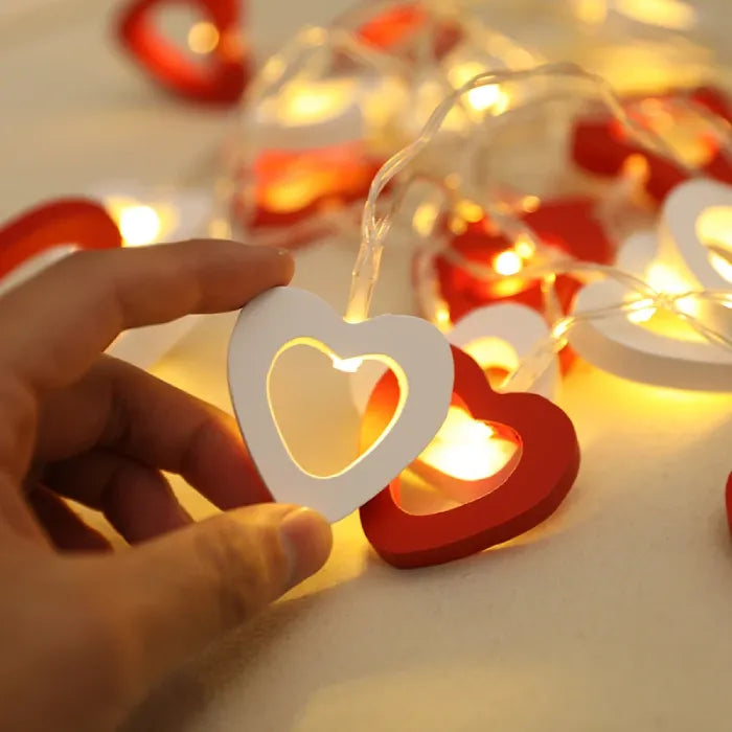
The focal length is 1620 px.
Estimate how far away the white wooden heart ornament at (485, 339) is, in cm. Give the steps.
Edges: (348, 378), (559, 365)
Actual span ≈ 4.4 cm
Apparent span = √((559 - 348)² + (378 - 365)²) = 211 px
Distance from the camera = focal length × actual span / apparent span = 1620 × 4.4 / 211 = 33.8 cm
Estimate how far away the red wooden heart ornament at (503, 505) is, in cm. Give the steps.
Edges: (524, 393), (425, 567)
Actual span ≈ 3.7 cm
Apparent span = √((524 - 425)² + (567 - 393)²) = 200 px
Distance from the camera = focal length × actual span / apparent span = 1620 × 3.7 / 200 = 30.0 cm
